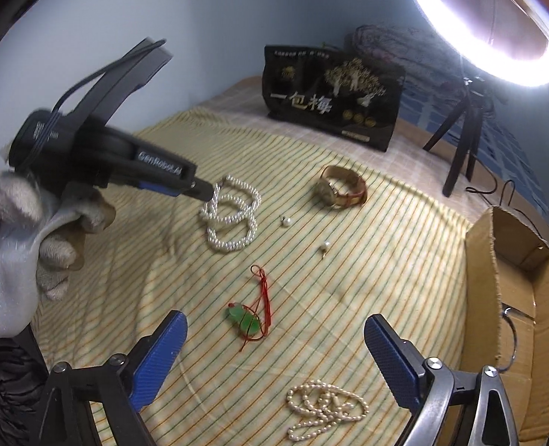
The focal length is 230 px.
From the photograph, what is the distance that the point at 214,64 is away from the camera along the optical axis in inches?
18.12

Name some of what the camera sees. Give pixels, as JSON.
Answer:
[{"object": "loose pearl strand", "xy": [324, 408]}, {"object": "cardboard box", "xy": [485, 286]}, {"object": "tripod", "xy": [465, 139]}, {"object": "necklace", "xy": [232, 215]}]

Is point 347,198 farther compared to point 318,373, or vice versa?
point 347,198

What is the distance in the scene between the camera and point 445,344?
0.482ft

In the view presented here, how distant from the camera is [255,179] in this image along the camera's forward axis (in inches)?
11.44

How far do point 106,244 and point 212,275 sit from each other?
15.7 cm

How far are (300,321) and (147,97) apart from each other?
1.631 feet

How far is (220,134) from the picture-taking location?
14.33 inches

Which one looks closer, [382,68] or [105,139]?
[105,139]

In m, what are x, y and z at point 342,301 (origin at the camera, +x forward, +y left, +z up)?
(0.185, -0.059, -0.067)

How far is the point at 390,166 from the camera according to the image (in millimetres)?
313

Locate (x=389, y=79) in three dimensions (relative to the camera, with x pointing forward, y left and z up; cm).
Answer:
(26.1, -16.7, 21.9)

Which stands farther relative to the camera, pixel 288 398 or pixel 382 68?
pixel 382 68

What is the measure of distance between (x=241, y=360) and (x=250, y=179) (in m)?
0.210

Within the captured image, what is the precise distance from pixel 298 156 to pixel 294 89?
0.140 meters

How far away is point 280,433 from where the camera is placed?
11.6 cm

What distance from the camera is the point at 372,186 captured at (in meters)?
0.277

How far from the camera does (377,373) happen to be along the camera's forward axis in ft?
0.464
